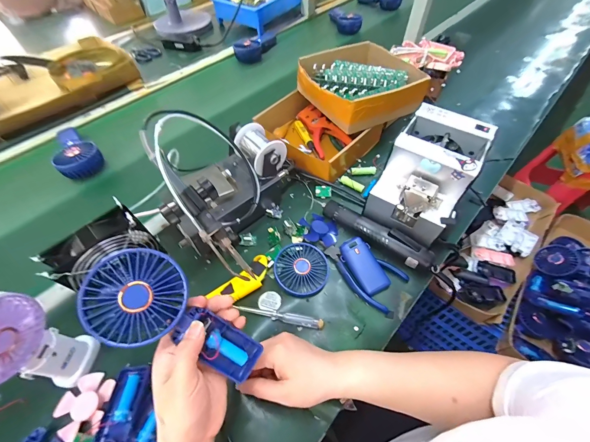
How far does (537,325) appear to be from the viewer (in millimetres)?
657

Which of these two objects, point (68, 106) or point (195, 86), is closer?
point (68, 106)

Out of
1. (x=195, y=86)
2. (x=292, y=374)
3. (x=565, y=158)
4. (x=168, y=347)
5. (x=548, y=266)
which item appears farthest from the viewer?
(x=565, y=158)

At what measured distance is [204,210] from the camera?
32.7cm

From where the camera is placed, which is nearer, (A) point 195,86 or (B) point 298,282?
(B) point 298,282

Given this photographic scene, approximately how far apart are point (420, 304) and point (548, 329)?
287 millimetres

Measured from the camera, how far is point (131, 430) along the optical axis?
317 millimetres

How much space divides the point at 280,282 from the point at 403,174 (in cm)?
26.3

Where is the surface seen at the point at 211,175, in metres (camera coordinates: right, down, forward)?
(-0.133, -0.072, 0.440)

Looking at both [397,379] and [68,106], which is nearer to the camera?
[397,379]

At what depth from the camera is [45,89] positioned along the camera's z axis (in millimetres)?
790

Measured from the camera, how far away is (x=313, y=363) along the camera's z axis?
1.088 feet

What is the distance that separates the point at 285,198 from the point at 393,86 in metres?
0.30

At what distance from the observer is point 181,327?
28.0 cm

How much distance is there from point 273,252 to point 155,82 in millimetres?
666

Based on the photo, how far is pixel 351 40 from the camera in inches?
39.60

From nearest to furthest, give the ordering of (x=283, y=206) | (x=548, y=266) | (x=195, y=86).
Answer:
1. (x=283, y=206)
2. (x=548, y=266)
3. (x=195, y=86)

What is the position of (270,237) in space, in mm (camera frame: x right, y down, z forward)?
(-44, 29, 486)

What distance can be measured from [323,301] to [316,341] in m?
0.06

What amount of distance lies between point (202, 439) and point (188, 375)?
0.218 feet

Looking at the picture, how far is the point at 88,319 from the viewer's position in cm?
24.2

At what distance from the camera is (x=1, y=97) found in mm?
751

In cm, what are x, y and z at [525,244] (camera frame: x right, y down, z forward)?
(66.9, 6.8, 80.3)
